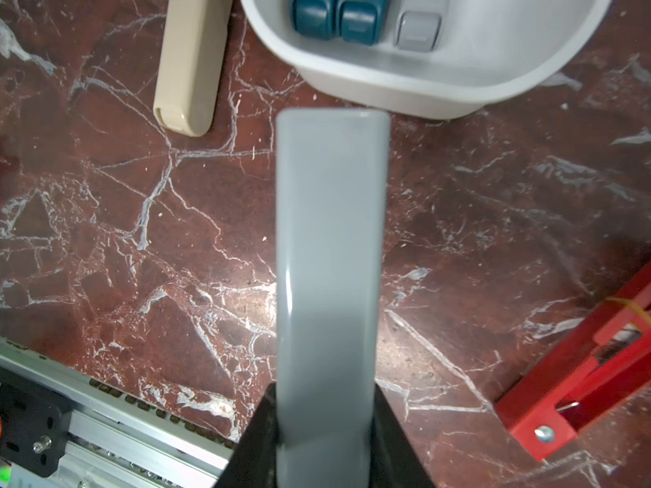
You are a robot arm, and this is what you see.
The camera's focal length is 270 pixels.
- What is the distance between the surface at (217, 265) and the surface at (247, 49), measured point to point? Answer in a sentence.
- The direct distance between the surface at (217, 265) and the surface at (247, 49) works out to 15.5 centimeters.
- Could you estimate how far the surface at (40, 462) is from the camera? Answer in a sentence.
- Looking through the camera, the surface at (40, 462) is about 24.9 centimeters away.
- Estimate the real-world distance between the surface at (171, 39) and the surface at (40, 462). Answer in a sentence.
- The real-world distance between the surface at (171, 39) and the surface at (40, 462) is approximately 36.0 centimeters.
